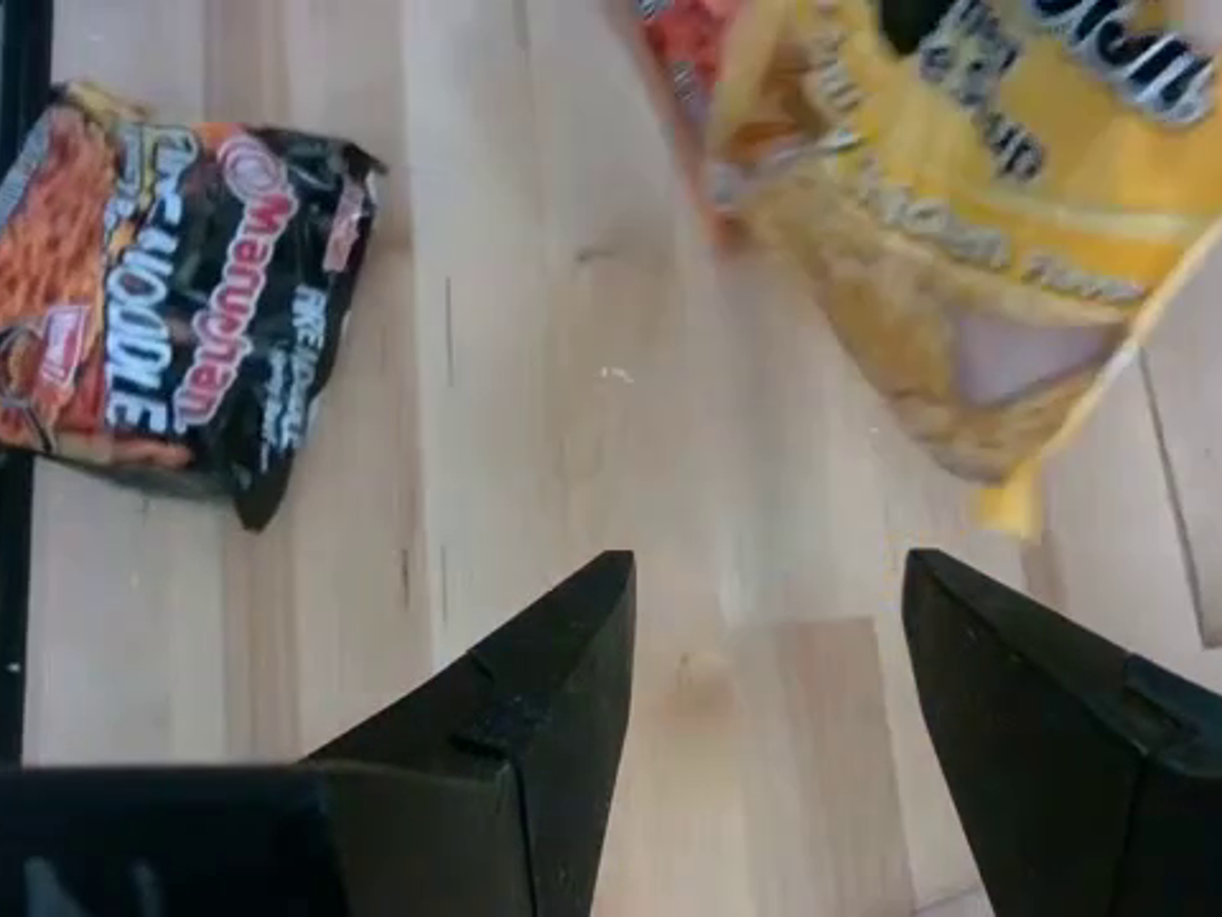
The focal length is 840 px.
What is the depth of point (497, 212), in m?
0.276
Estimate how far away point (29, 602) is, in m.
0.273
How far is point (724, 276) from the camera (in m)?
0.262
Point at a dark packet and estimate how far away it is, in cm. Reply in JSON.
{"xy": [159, 294], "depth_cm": 25.0}
